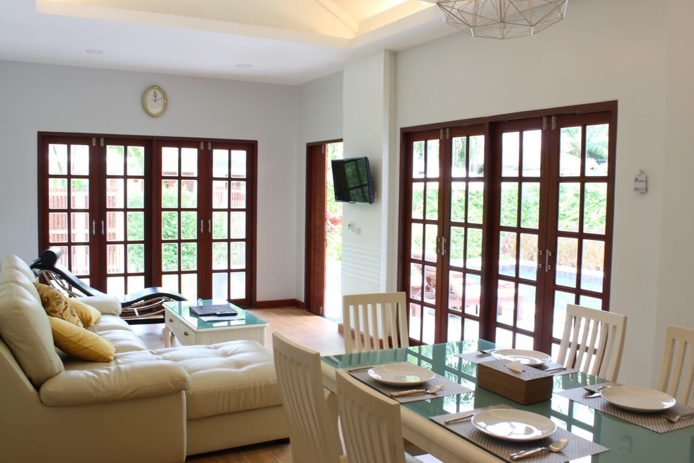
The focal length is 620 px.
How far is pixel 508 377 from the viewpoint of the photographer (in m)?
2.18

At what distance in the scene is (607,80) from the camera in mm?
3703

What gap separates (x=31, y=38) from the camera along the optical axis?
5.35 metres

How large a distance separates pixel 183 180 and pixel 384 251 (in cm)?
276

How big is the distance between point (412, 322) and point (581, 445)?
3.85 metres

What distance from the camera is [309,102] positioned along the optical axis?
24.1 ft

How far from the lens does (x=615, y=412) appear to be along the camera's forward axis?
207 centimetres

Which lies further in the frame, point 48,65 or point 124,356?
point 48,65

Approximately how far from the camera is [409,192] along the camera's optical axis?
5.57 meters

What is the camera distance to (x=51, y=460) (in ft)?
9.62

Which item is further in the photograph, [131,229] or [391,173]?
[131,229]

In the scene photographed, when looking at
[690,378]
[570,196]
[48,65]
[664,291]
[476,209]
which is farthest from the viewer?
[48,65]

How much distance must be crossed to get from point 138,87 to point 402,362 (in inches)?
209

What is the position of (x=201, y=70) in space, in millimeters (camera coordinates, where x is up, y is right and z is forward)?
(1731, -1565, 6711)

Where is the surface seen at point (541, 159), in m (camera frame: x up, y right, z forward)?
(0.49, 1.32, 4.24)

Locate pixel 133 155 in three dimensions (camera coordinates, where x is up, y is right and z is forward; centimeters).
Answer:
(84, -236, 691)

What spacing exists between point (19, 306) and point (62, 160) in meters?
4.19

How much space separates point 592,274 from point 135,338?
9.87ft

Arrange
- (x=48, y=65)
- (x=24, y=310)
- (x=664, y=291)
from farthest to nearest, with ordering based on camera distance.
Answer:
(x=48, y=65)
(x=664, y=291)
(x=24, y=310)

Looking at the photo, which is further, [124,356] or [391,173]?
[391,173]

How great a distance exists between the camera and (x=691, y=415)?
205cm

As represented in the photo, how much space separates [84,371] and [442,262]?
3013 millimetres

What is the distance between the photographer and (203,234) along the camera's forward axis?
7.30m
